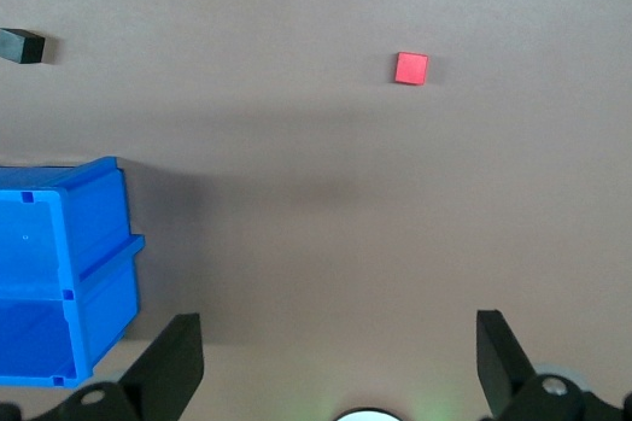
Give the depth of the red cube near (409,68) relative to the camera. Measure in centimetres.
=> 56.0
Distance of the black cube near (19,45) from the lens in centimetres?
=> 57.8
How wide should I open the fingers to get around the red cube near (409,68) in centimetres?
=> 3.9
